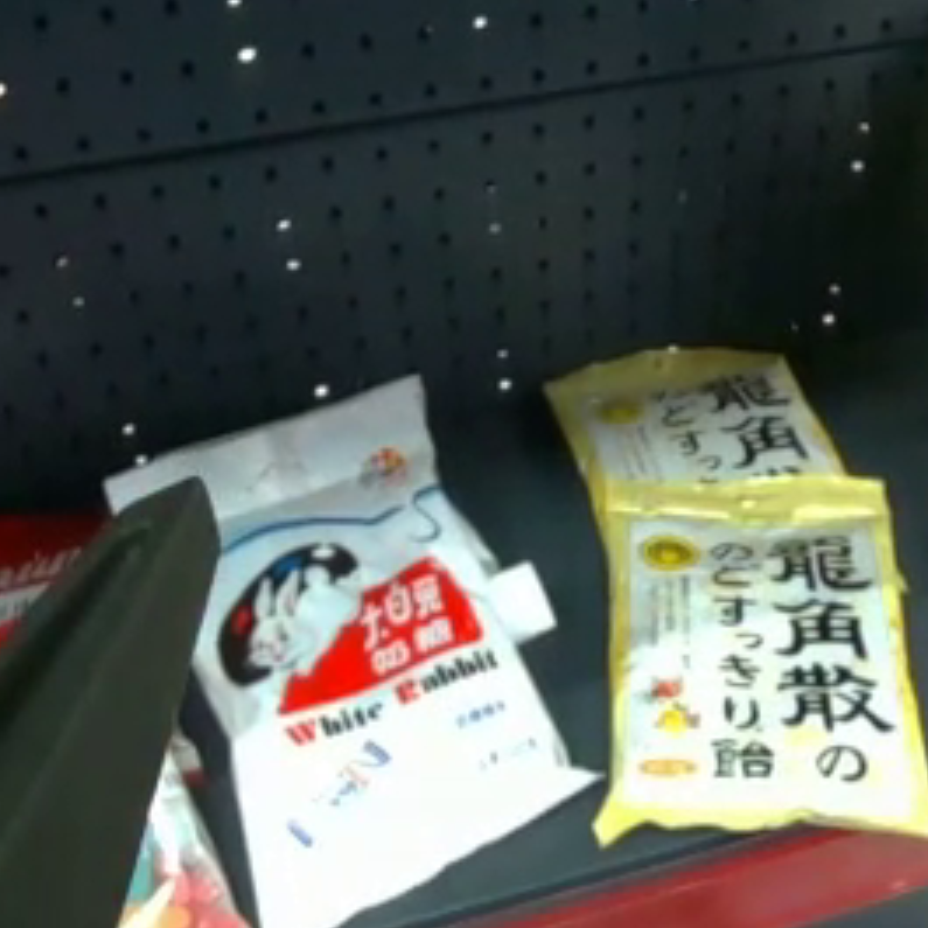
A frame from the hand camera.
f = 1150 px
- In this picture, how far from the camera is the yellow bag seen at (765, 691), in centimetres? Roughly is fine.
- About 47 centimetres.
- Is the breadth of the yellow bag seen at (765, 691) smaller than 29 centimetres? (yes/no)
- yes
